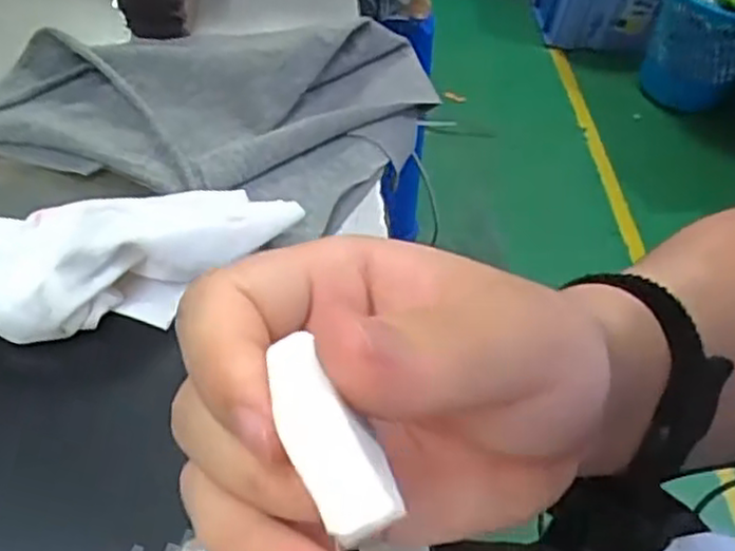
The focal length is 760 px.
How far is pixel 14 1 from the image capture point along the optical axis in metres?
0.412

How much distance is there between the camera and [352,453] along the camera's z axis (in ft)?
0.408

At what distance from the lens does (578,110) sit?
215.7 cm

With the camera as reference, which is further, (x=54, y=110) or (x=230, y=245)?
(x=54, y=110)

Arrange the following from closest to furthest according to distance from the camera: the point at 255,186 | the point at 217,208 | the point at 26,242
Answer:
the point at 26,242
the point at 217,208
the point at 255,186

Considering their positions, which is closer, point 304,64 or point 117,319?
point 117,319

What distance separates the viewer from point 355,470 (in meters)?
0.123

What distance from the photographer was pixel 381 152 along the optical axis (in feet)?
1.179

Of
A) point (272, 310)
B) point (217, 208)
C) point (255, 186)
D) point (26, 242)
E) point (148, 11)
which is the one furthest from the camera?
point (148, 11)

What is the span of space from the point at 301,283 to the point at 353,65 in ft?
0.786

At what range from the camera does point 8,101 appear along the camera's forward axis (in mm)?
342

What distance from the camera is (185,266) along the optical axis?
0.894ft

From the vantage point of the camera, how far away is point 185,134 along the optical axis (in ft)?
1.079

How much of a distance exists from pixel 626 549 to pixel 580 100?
2017 mm

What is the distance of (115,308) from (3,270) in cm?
4.1

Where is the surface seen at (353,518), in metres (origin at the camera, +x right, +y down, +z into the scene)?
(-0.002, 0.038, 0.119)

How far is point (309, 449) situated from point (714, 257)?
10.20 inches

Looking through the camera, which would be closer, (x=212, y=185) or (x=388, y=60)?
(x=212, y=185)

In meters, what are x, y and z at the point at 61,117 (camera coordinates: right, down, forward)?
(-0.137, -0.071, 0.330)

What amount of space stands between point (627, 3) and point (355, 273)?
8.552 ft

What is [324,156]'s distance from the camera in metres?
0.342

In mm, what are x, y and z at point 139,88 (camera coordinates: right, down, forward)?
(-104, -85, 338)
